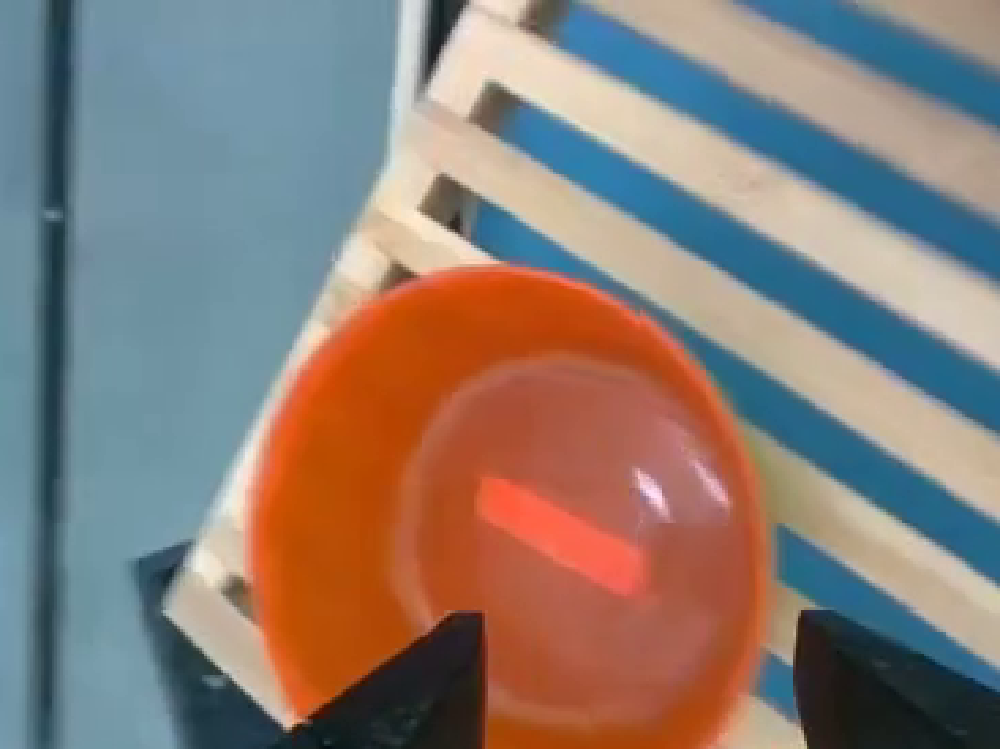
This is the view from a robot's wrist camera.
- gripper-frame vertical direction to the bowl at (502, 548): down
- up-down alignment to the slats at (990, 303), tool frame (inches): up: 1.2
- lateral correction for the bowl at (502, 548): left
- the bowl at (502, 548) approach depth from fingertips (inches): 4.3
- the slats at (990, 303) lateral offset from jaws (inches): right: 3.4
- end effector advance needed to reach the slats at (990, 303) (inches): 4.1
